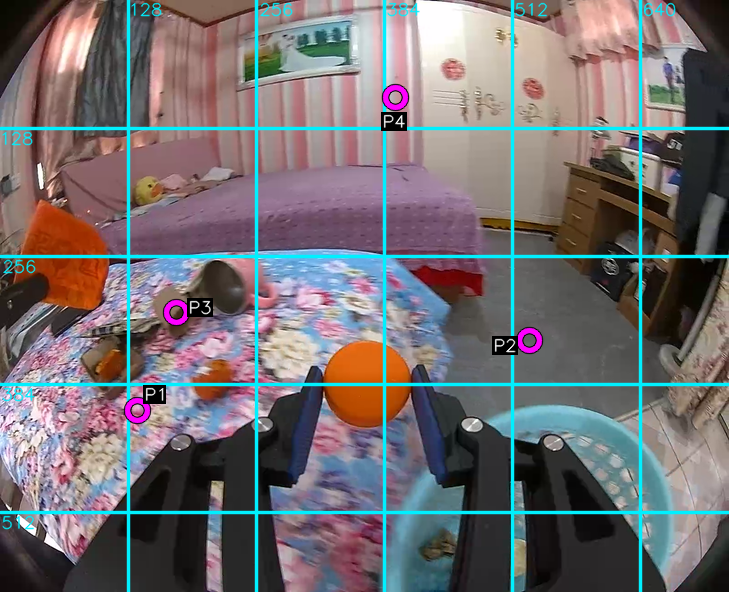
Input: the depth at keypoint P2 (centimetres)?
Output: 100.9
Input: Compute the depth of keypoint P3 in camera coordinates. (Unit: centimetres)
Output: 28.1
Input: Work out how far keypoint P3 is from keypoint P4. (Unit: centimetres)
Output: 287.9
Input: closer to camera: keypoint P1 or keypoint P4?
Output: keypoint P1
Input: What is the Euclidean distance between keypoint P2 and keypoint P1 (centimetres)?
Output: 121.7
